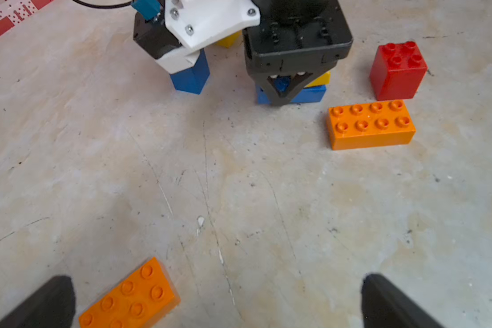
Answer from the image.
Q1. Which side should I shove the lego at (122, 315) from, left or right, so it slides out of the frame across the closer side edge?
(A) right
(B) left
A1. (A)

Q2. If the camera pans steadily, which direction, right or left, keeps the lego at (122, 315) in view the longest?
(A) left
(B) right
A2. (A)

